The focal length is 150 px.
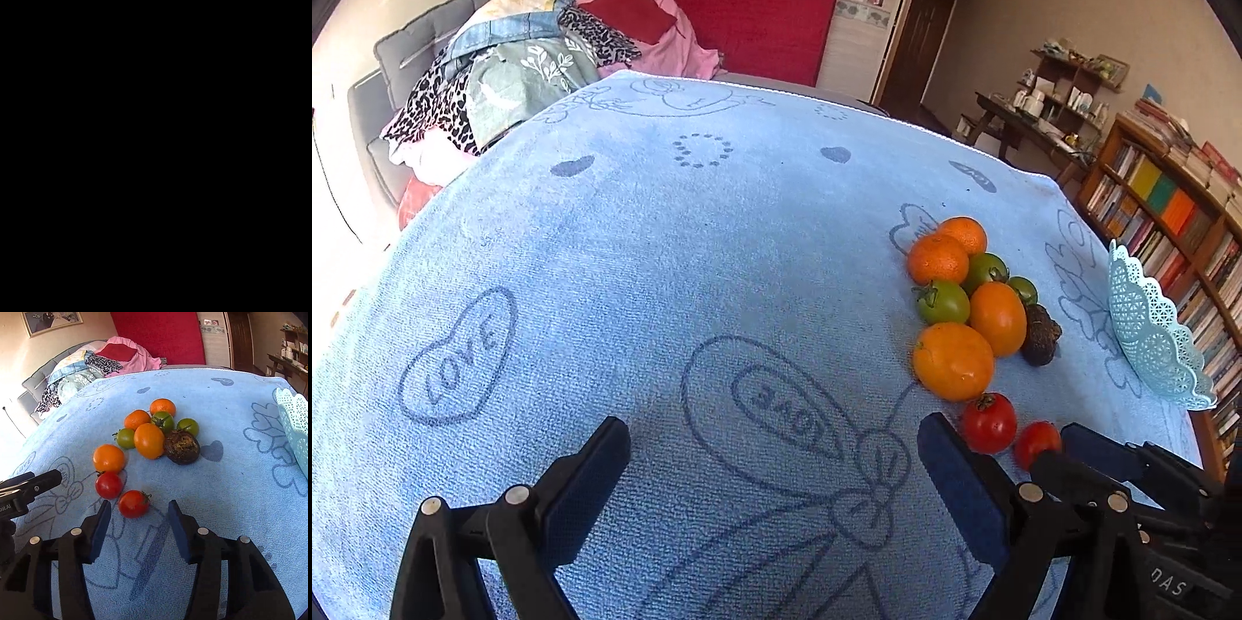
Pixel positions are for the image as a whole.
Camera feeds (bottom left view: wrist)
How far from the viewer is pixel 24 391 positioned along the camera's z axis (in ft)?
3.32

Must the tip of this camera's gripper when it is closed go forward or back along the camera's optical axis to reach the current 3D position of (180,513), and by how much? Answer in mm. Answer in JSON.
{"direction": "back", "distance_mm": 34}

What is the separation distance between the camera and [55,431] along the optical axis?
28.8cm

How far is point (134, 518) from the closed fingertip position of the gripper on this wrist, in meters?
0.01

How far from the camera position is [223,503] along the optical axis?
0.413ft

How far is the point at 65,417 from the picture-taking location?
33.0 cm

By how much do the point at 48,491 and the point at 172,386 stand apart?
34.5cm

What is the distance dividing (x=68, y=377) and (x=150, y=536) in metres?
1.26

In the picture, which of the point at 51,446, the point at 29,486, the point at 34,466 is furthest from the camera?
the point at 51,446

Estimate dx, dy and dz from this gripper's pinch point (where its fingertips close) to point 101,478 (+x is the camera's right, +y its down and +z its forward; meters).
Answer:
(-0.041, -0.025, 0.013)

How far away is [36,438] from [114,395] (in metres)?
0.25

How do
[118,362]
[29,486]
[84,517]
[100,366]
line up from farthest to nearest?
[118,362] > [100,366] > [84,517] > [29,486]

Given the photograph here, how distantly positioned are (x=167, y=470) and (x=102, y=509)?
88 millimetres

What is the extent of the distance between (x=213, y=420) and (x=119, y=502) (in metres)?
0.18

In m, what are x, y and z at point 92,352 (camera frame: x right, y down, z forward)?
(-0.673, -1.346, 1.207)

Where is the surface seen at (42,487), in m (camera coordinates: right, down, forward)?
(-0.110, 0.021, 0.113)

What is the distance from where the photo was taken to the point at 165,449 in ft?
0.51

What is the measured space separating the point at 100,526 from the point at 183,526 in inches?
2.03

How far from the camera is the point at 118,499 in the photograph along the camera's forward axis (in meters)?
0.15

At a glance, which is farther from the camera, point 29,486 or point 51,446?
point 51,446

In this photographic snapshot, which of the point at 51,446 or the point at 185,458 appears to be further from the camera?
the point at 51,446

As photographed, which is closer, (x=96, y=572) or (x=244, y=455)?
(x=96, y=572)

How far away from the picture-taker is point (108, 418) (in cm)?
26.8

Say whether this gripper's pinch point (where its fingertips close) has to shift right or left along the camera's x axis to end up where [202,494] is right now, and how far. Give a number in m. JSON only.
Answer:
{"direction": "right", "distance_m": 0.061}

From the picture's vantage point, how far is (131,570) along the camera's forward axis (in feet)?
0.33

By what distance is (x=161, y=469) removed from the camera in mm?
166

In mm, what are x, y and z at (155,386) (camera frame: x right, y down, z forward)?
(8, -202, 333)
